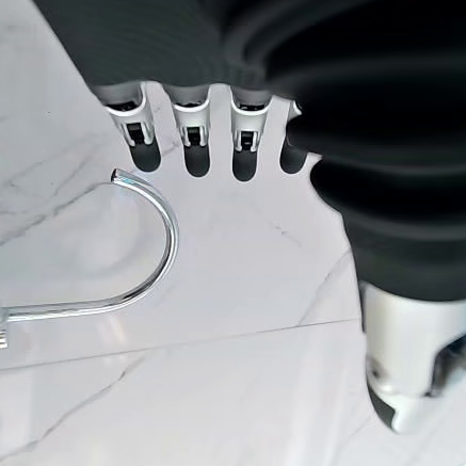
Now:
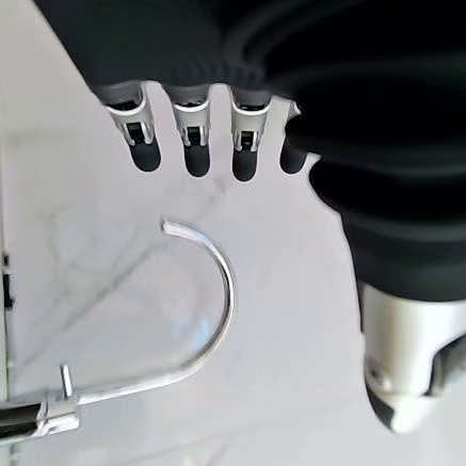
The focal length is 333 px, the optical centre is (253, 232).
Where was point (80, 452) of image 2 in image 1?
[6, 355]
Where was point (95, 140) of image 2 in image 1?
[48, 46]
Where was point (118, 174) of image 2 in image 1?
[72, 93]
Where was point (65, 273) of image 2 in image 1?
[1, 191]
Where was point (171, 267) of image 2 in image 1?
[117, 203]
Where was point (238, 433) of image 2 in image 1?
[157, 354]
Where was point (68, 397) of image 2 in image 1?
out of view
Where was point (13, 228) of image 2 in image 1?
out of view
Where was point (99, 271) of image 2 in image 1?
[40, 195]
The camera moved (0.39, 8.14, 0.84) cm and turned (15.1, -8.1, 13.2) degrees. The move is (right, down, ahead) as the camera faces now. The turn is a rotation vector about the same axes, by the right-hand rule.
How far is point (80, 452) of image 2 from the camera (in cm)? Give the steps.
In image 1: (6, 355)
Lens distortion: small
Without the rotation = (6, 355) rotated by (-15.1, 8.1, -13.2) degrees = (85, 506)
Shift in y = 506 - 452 = 54 px
Pixels from centre = 506 - 232 = 274 px
Depth = (focal length · move down - pixels from centre · move ahead) / shift = (333 · 8.14 - 274 · 0.84) / 54 = (2710.62 - 230.16) / 54 = 2480.46 / 54 = 45.9 cm
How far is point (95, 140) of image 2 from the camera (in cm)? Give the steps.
In image 1: (48, 46)
Lens distortion: small
Without the rotation = (48, 46) rotated by (-15.1, 8.1, -13.2) degrees = (100, 194)
Shift in y = 194 - 140 = 54 px
Pixels from centre = 194 - 232 = -38 px
Depth = (focal length · move down - pixels from centre · move ahead) / shift = (333 · 8.14 - (-38) · 0.84) / 54 = (2710.62 - (-31.92)) / 54 = 2742.54 / 54 = 50.8 cm
